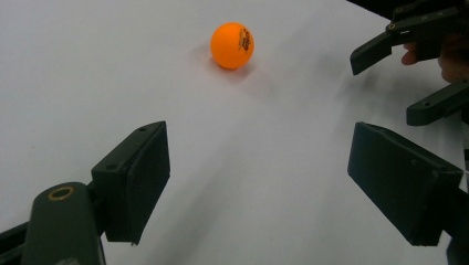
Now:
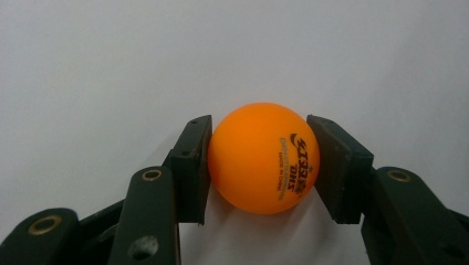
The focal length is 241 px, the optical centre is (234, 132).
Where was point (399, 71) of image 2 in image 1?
[295, 40]
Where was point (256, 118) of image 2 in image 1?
[233, 25]
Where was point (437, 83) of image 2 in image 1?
[310, 47]
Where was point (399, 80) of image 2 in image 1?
[294, 43]
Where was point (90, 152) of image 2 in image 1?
[147, 46]
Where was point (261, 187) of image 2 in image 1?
[234, 45]
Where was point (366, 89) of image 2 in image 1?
[279, 44]
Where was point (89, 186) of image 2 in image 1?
[149, 57]
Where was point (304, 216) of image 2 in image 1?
[248, 79]
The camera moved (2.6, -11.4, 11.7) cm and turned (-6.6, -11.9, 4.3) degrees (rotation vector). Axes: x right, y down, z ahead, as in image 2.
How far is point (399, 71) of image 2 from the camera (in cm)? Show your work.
Same point in image 1: (295, 40)
Lens distortion: small
With the camera's turn undone = (295, 40) rotated by (6.6, 11.9, -4.3) degrees = (348, -10)
Parallax in y = -10 − 71 = -81 px
Pixels from centre = -10 − 132 = -142 px
Depth = (focal length × move down − pixels from centre × move ahead) / parallax = (241 × (-11.4) − (-142) × 11.7) / (-81) = (-2747.4 − (-1661.4)) / (-81) = -1086 / (-81) = 13.4 cm
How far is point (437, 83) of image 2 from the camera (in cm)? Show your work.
Same point in image 1: (310, 47)
Lens distortion: small
With the camera's turn undone = (310, 47) rotated by (6.6, 11.9, -4.3) degrees = (367, -4)
Parallax in y = -4 − 83 = -87 px
Pixels from centre = -4 − 132 = -136 px
Depth = (focal length × move down − pixels from centre × move ahead) / parallax = (241 × (-11.4) − (-136) × 11.7) / (-87) = (-2747.4 − (-1591.2)) / (-87) = -1156.2 / (-87) = 13.3 cm
